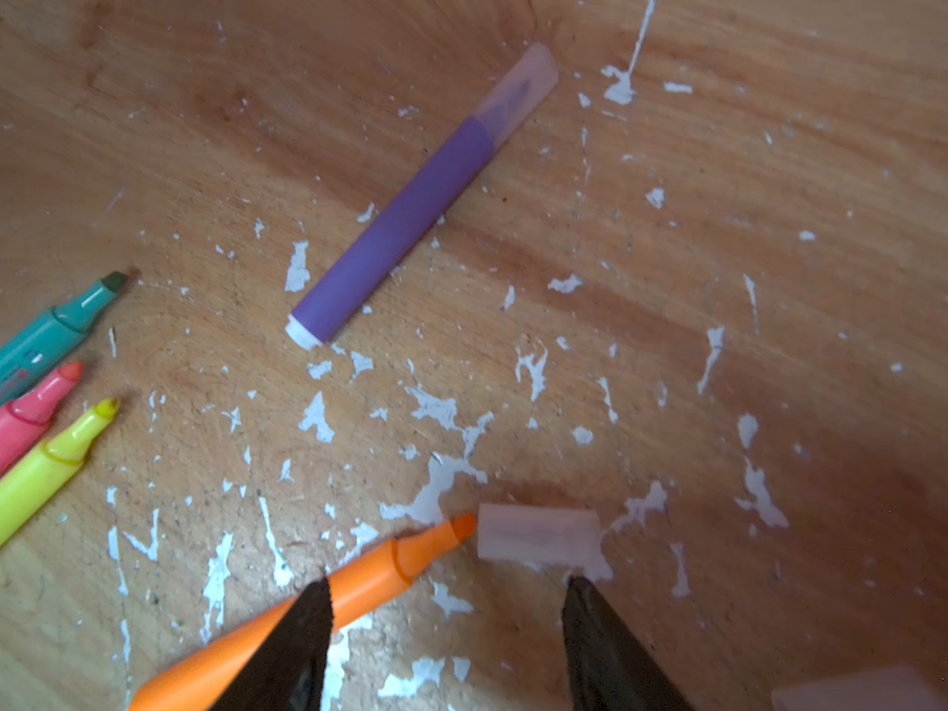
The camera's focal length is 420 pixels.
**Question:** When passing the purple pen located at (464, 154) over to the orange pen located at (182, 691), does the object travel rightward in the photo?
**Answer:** No

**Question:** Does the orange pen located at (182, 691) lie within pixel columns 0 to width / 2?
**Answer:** Yes

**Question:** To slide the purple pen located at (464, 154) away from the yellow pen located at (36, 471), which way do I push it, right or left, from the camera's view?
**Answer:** Right

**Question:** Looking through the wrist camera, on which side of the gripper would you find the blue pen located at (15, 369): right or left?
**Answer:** Left

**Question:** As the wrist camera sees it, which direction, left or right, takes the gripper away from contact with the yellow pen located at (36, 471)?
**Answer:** Right

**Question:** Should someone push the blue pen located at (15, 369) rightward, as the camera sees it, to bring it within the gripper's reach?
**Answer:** Yes

